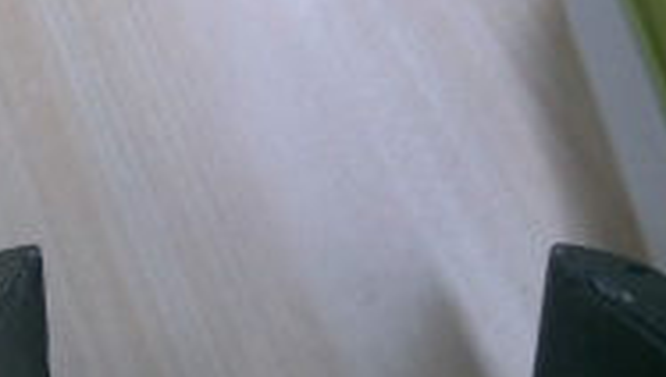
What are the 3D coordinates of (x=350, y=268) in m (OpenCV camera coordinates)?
(0.003, 0.014, 0.139)

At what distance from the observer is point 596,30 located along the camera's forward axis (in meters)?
0.130

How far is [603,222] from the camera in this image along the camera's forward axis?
0.142 metres

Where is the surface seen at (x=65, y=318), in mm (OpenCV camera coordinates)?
(-49, 24, 135)

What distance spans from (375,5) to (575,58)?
37 millimetres

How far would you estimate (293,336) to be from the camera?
0.136 meters

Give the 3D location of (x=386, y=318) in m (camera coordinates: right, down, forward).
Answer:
(0.009, 0.023, 0.137)

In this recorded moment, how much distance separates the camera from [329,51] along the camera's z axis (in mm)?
147

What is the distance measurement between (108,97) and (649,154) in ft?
0.304

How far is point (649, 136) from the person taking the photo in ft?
0.401

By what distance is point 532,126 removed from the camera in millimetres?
146

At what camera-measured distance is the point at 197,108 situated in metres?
0.144

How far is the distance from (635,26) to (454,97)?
0.036 metres

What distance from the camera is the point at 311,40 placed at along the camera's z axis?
0.485ft

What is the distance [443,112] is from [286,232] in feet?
0.118

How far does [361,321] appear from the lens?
0.450ft

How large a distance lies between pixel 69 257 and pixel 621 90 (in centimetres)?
9.7
